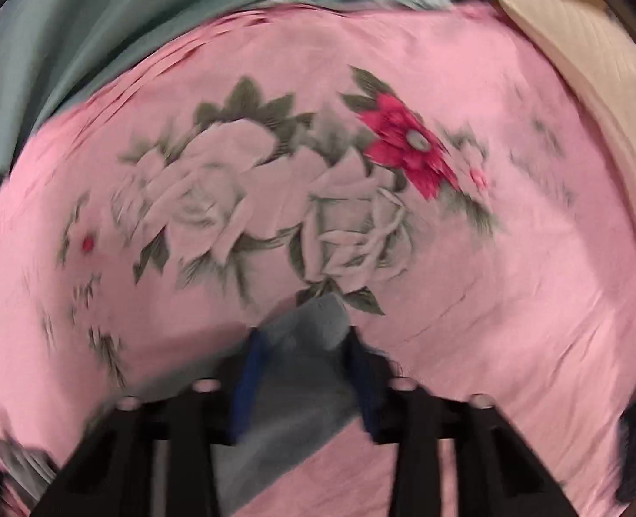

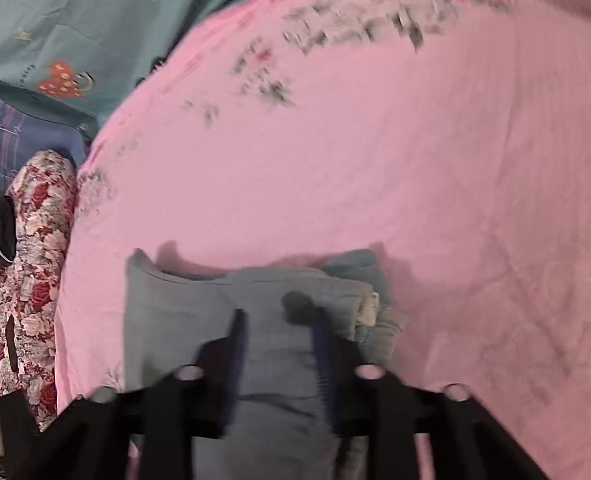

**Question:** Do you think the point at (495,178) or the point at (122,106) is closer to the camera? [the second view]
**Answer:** The point at (495,178)

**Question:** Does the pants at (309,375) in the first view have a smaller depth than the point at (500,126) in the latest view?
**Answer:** Yes

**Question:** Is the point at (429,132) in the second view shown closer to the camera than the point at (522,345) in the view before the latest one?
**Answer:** No

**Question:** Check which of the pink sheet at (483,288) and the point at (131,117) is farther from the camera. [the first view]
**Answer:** The point at (131,117)

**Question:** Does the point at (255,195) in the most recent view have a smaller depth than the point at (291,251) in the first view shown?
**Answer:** No

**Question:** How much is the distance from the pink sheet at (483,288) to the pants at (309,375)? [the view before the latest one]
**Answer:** 0.109 meters

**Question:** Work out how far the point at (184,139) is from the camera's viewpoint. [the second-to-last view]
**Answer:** 0.165 meters

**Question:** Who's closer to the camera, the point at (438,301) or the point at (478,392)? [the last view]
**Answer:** The point at (478,392)

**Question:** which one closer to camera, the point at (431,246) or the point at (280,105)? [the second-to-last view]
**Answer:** The point at (431,246)

